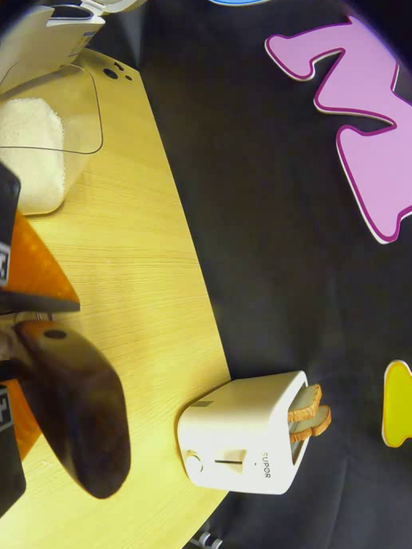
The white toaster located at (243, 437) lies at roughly 235 mm from the camera.
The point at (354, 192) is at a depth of 264 mm.
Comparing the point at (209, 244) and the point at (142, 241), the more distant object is the point at (209, 244).
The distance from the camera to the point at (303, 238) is 343 mm.
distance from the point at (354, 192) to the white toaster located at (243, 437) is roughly 332 mm
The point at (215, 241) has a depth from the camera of 462 mm.
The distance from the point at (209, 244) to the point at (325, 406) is 360 mm.
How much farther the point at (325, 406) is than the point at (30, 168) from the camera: 103 mm.
